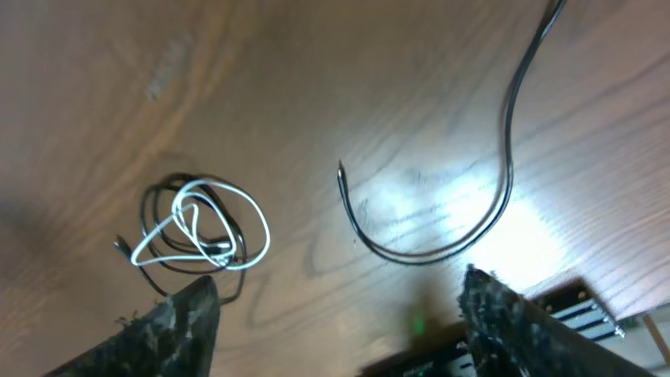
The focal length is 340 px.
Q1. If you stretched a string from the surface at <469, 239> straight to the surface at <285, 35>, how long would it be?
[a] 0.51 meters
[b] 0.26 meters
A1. [b] 0.26 meters

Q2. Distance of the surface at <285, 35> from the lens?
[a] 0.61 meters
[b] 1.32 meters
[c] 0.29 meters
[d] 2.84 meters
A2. [c] 0.29 meters

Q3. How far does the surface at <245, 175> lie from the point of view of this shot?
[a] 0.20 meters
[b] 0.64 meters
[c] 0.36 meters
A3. [c] 0.36 meters

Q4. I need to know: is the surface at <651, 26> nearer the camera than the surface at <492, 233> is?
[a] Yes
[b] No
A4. [a] Yes

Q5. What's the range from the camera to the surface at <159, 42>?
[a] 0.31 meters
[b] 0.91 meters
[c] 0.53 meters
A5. [a] 0.31 meters

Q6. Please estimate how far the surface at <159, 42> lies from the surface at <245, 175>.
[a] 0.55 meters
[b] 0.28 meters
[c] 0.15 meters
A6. [c] 0.15 meters

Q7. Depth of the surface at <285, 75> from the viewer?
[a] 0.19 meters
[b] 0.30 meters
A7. [b] 0.30 meters

